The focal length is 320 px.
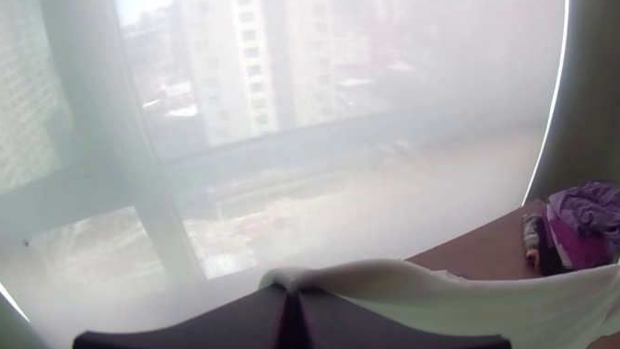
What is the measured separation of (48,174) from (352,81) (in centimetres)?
66.4

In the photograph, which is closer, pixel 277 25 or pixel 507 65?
pixel 277 25

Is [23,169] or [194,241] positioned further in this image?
[194,241]

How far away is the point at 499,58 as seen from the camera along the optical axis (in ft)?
2.424

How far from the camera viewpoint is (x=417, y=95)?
715mm

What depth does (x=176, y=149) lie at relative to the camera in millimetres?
584

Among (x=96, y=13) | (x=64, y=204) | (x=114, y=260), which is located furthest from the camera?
(x=114, y=260)

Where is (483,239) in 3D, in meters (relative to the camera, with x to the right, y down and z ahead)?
(0.427, 0.149, 0.684)

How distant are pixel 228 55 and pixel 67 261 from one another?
0.618 metres

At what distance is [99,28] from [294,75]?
0.377m

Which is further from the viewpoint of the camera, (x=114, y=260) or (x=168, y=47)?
(x=114, y=260)

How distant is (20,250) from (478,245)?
1.125 meters

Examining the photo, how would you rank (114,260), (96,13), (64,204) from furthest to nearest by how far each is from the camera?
(114,260)
(64,204)
(96,13)

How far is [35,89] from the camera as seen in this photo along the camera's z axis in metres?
0.407

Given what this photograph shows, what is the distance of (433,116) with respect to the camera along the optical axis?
762mm

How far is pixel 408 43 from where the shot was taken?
25.18 inches

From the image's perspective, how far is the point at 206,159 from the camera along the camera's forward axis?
2.035 ft

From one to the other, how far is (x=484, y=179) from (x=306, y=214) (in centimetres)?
63.4

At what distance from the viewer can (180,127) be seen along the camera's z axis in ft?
1.856

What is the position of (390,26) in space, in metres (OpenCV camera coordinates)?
(0.170, -0.314, 0.604)

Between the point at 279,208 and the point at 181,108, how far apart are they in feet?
1.080

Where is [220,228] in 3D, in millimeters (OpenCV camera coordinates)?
(-209, 126, 717)

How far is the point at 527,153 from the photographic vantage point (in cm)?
99.4
